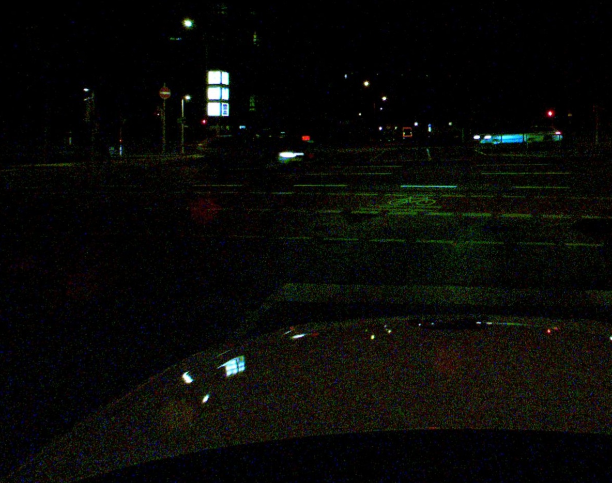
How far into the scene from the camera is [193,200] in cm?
1201

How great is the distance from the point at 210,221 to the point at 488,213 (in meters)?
4.77

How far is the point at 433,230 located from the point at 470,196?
3.88 m

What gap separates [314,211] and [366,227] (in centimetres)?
196

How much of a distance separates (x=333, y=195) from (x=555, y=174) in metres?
7.71

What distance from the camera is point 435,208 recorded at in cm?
964

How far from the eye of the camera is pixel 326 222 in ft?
28.1

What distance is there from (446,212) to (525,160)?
13.1 metres

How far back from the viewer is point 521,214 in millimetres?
8573

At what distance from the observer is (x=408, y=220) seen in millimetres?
8546

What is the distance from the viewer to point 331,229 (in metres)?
7.96

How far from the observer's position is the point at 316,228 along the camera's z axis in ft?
26.7

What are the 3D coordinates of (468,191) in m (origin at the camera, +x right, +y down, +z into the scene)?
(3.87, -1.06, 11.87)

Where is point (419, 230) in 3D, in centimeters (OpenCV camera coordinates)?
(169, -11, 771)

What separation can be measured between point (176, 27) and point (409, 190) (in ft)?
190

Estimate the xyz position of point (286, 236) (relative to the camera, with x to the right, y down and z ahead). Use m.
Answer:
(-0.26, -0.07, 7.65)

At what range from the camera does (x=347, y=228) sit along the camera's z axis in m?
8.10

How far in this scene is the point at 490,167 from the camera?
17.9 m
